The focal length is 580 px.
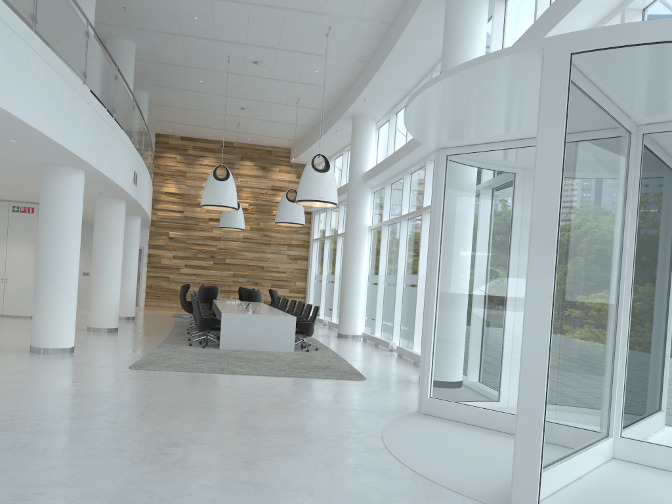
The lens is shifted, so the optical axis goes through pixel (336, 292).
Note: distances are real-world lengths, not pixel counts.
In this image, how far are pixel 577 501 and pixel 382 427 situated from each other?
259cm

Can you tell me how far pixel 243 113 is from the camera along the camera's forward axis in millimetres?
18516

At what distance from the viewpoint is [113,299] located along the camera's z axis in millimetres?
13407

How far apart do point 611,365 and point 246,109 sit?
16.3m

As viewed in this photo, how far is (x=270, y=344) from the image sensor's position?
38.6ft

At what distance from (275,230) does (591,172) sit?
19.7 meters

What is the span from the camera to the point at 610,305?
3.62 meters

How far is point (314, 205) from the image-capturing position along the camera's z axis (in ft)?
40.0

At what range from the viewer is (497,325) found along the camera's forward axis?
20.7 feet

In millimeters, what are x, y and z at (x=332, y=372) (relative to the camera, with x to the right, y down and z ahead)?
(-59, 1316, 9558)

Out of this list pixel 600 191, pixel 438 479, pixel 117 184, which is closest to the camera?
pixel 600 191

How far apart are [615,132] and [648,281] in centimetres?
95

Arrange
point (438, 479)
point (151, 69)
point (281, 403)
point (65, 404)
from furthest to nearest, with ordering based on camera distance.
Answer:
point (151, 69) → point (281, 403) → point (65, 404) → point (438, 479)

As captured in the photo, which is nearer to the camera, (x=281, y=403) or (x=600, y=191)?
(x=600, y=191)

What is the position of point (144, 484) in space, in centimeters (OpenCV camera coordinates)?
(-131, 131, 398)

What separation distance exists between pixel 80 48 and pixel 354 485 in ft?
25.2

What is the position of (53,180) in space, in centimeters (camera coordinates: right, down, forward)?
(-458, -182, 943)

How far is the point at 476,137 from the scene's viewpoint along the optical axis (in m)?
6.22

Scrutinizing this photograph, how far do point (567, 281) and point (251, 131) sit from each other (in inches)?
727

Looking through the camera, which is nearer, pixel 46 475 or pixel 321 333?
pixel 46 475

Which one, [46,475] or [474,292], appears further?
[474,292]

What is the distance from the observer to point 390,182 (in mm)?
15221

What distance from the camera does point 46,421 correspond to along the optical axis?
540 cm
